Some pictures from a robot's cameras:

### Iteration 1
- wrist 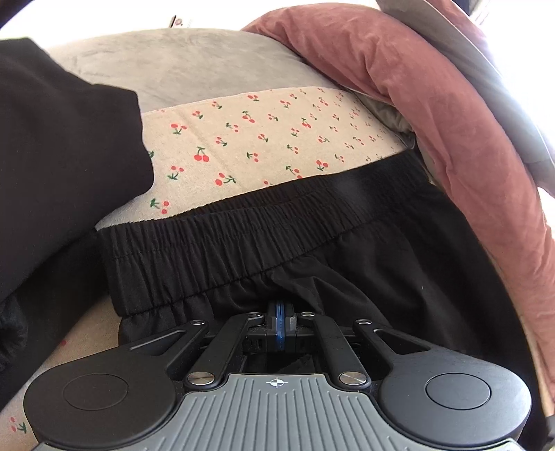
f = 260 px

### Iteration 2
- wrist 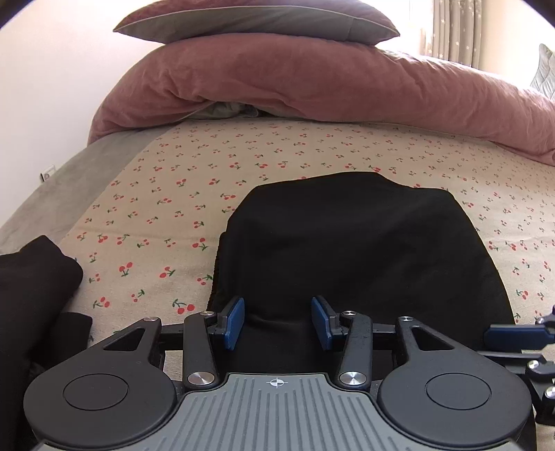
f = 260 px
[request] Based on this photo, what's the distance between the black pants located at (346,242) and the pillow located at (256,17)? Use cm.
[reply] 57.7
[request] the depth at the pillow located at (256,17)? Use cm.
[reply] 42.9
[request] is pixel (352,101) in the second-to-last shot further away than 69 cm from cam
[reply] No
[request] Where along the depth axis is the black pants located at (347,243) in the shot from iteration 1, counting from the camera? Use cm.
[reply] 16.9
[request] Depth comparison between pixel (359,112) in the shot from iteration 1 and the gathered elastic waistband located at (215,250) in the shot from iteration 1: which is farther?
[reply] pixel (359,112) in the shot from iteration 1
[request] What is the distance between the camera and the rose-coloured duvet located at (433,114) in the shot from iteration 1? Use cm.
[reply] 33.9
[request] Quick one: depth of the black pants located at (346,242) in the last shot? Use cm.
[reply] 18.4
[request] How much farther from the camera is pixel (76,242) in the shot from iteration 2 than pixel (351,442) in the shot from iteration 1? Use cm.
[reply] 20.0
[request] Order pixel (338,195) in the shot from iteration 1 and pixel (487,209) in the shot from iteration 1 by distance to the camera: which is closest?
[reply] pixel (338,195) in the shot from iteration 1
